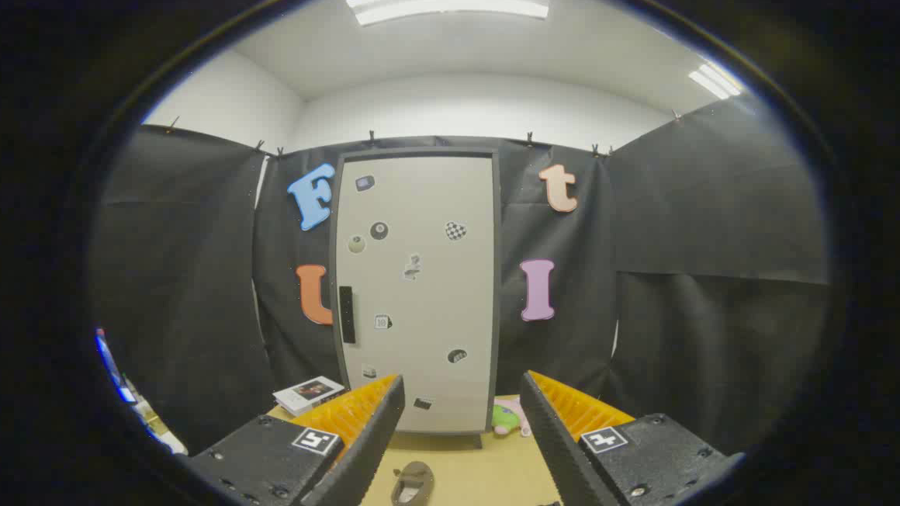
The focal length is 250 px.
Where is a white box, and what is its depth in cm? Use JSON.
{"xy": [309, 394], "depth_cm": 72.3}
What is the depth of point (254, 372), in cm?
90.0
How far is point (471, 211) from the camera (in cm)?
55.2
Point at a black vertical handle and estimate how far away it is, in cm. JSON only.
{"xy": [347, 314], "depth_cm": 55.1}
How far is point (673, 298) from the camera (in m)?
0.828
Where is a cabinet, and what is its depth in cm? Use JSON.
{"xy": [416, 296], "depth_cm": 56.1}
